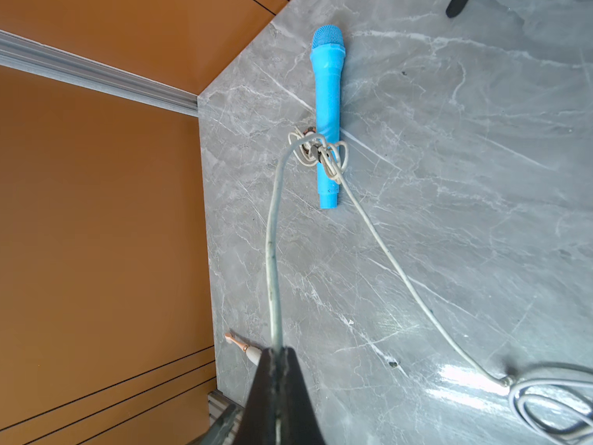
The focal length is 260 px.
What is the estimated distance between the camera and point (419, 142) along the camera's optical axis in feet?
1.032

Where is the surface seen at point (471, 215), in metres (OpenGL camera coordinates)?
(0.179, 0.008, -0.284)

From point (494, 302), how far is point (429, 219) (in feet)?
0.310

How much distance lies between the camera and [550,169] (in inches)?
9.64

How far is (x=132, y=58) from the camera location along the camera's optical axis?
0.542 metres

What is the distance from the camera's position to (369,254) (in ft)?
1.178

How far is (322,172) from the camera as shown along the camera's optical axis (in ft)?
1.220

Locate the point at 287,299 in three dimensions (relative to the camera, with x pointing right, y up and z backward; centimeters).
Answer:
(-1.7, -12.5, -46.4)

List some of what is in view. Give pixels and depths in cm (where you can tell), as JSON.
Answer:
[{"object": "blue microphone", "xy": [327, 107], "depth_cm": 35.9}, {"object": "white cable", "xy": [273, 243]}]

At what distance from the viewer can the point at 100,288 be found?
0.525 m

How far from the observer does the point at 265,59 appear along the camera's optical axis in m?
0.491

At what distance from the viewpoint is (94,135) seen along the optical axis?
541 millimetres

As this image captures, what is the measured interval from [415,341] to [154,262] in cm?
55.8

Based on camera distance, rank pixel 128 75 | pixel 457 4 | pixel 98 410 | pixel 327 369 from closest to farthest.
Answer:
pixel 457 4, pixel 327 369, pixel 98 410, pixel 128 75

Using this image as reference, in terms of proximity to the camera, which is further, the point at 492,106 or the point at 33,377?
the point at 33,377

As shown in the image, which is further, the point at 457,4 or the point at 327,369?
the point at 327,369

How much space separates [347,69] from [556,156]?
0.832 ft

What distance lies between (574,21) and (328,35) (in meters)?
0.233
